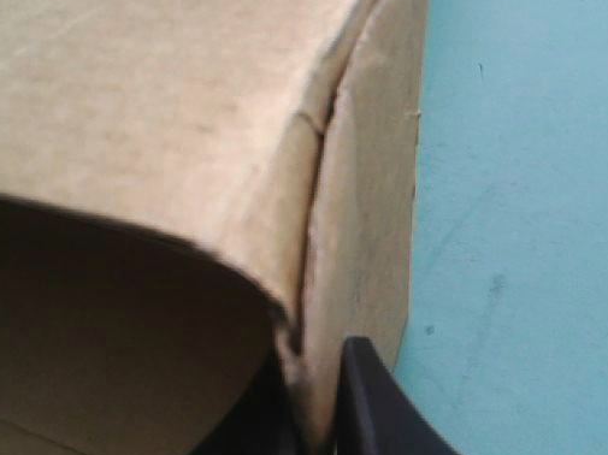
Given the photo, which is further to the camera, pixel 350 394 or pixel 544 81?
pixel 544 81

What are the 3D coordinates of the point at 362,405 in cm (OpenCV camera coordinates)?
(0.9, 2.7, 9.1)

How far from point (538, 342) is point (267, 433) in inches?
7.67

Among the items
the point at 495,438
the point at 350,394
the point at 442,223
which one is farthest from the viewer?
the point at 442,223

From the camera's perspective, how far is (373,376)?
0.327 feet

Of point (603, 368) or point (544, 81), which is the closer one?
point (603, 368)

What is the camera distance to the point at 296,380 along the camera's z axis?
8.8cm

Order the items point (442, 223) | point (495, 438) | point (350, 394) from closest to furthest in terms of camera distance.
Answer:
1. point (350, 394)
2. point (495, 438)
3. point (442, 223)

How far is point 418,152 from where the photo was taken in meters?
0.312

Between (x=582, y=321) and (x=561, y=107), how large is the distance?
125 mm

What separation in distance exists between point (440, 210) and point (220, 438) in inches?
8.87

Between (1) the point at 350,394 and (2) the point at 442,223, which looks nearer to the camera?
(1) the point at 350,394

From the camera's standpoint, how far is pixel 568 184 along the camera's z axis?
0.946 feet

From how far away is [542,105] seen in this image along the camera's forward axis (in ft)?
1.047

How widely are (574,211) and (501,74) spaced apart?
99 mm

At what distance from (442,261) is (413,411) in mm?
190

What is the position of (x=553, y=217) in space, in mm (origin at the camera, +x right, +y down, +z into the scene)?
(117, -5, 279)

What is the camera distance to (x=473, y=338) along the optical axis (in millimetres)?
251

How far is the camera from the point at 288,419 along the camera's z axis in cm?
8.7

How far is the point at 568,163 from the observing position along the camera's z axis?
29.6 centimetres

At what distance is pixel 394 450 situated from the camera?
3.08 inches

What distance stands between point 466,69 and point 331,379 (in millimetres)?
282

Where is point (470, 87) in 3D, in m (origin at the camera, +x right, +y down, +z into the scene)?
(0.093, -0.079, 0.333)
